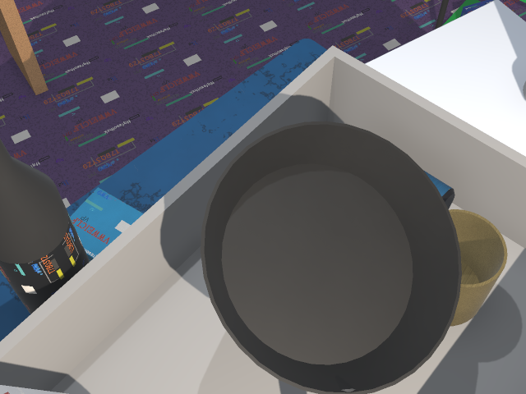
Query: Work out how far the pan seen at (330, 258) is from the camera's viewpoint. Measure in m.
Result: 0.637
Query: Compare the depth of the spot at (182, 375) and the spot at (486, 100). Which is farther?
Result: spot at (486, 100)
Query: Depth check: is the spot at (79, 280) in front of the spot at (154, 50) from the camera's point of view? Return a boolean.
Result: True
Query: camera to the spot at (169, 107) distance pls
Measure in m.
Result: 1.971
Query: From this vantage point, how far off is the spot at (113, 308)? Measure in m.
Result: 0.691
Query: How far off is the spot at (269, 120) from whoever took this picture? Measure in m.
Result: 0.732
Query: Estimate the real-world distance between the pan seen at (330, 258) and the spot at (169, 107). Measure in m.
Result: 1.407
